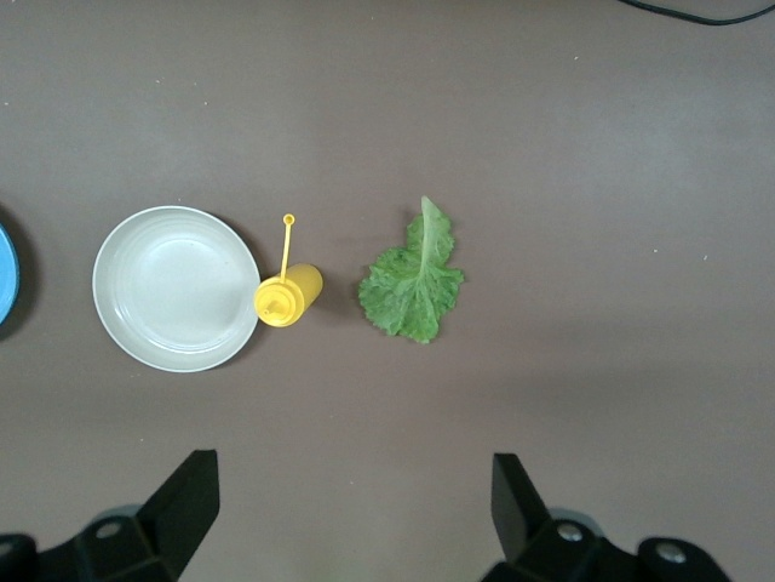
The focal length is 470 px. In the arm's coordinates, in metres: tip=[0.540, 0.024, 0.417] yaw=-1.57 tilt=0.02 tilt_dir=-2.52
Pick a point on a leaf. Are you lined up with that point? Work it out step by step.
Leaf: at (409, 287)
Spot straight below the gripper: (375, 299)
Gap right in the picture ≈ 0.042 m
Gap up in the picture ≈ 0.014 m
Picture right, in the arm's axes = (cos(yaw), sin(yaw)) = (cos(-1.57), sin(-1.57)) = (0.001, -1.000)
Picture up, in the arm's axes = (-sin(yaw), cos(yaw)) = (1.000, 0.001)
Move = gap right × picture right + gap up × picture up = 0.042 × (0.001, -1.000) + 0.014 × (1.000, 0.001) = (0.014, -0.042) m
Goal = tip + move = (0.540, 0.024) + (0.014, -0.042) = (0.554, -0.018) m
Distance to move = √(0.014² + (-0.042)²) = 0.044 m
Lined up (within 0.02 m)? 0.044 ≥ 0.02, so no
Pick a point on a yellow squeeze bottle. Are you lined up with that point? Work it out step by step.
Yellow squeeze bottle: at (283, 297)
Spot straight below the gripper: (375, 299)
Gap right in the picture ≈ -0.079 m
Gap up in the picture ≈ 0.022 m
Picture right, in the arm's axes = (cos(yaw), sin(yaw)) = (cos(-1.57), sin(-1.57)) = (0.001, -1.000)
Picture up, in the arm's axes = (-sin(yaw), cos(yaw)) = (1.000, 0.001)
Move = gap right × picture right + gap up × picture up = -0.079 × (0.001, -1.000) + 0.022 × (1.000, 0.001) = (0.022, 0.079) m
Goal = tip + move = (0.540, 0.024) + (0.022, 0.079) = (0.562, 0.103) m
Distance to move = √(0.022² + 0.079²) = 0.082 m
Lined up (within 0.02 m)? 0.082 ≥ 0.02, so no
